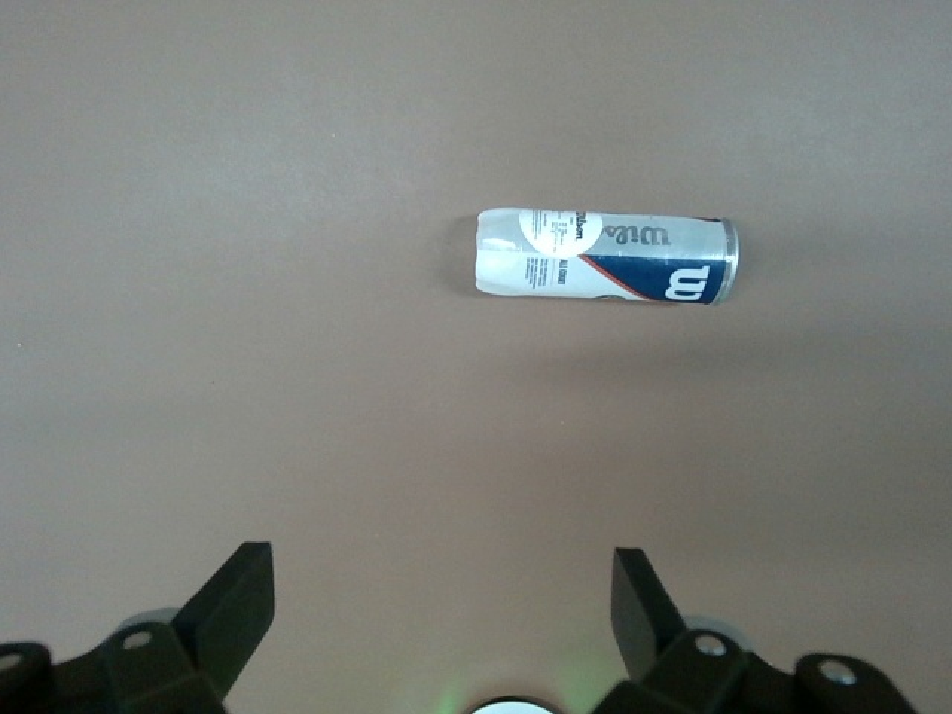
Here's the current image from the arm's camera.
How far away along the pointing direction is the Wilson ball can from the gripper fingertips?
=> ~31.9 cm
What planar move lines the claw up with the Wilson ball can, no forward motion?
=> Right: 11.2 cm; up: 12.2 cm
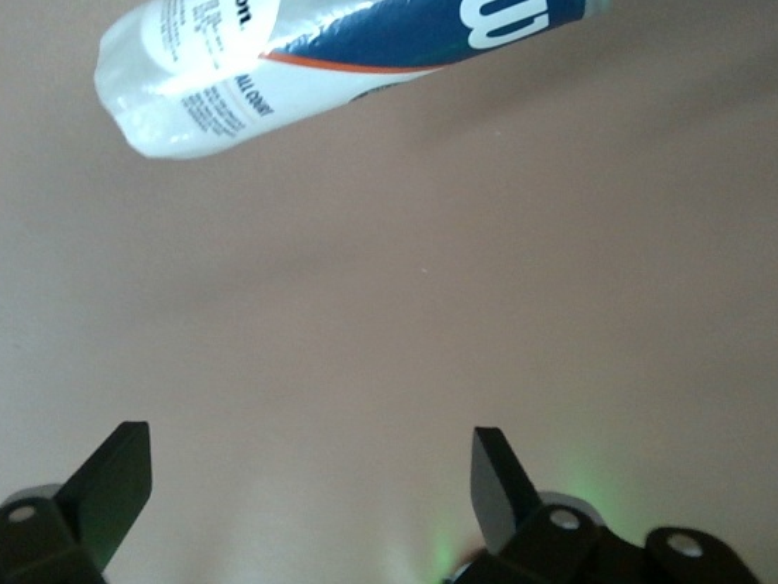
How far away along the pointing direction is the Wilson ball can at (343,27) from the gripper fingertips?
=> ~5.6 cm
What planar move lines the claw up with the Wilson ball can at (343,27), no forward motion?
=> Right: 0.9 cm; up: 14.3 cm
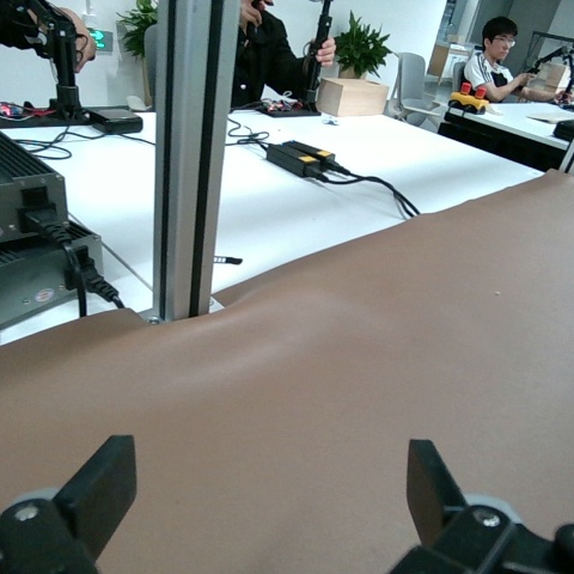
How far away along the pointing direction is the aluminium post at (190,156) from the gripper fingertips?
=> ~18.4 cm
What planar move lines the claw up with the aluminium post at (190,156), no forward motion?
=> Left: 7.0 cm; up: 14.5 cm
